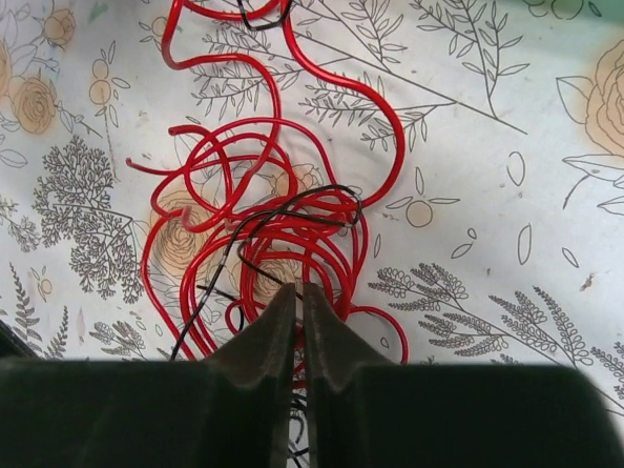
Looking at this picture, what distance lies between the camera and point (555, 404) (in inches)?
1.27

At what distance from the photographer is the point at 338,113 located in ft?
0.494

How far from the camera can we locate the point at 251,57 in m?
0.160

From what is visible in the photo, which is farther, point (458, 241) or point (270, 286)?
point (270, 286)

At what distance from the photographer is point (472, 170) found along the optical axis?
0.138 meters

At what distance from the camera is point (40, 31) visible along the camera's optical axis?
0.194m

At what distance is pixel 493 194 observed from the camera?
0.136m

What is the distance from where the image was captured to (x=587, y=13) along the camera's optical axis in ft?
0.407

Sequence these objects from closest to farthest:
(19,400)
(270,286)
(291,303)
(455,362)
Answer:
(19,400) → (291,303) → (455,362) → (270,286)

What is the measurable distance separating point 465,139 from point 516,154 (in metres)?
0.016

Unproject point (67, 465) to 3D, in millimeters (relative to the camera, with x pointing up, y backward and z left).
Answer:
(-16, -28, 17)

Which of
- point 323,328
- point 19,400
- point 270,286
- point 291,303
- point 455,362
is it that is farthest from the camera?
point 270,286

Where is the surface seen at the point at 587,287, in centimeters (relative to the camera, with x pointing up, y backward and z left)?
(-1.7, -12.9, -8.6)

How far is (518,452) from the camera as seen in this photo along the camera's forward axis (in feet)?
0.098

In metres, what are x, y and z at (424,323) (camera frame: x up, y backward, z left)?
(-0.032, -0.147, -0.040)

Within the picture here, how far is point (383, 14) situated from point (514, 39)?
4.3 centimetres

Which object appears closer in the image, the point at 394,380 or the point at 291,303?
the point at 394,380

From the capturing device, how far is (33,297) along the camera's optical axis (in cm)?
21.1

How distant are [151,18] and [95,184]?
78 mm

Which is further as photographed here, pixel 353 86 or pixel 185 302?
pixel 185 302

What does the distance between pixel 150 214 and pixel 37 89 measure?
89mm

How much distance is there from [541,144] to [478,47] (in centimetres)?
3.7
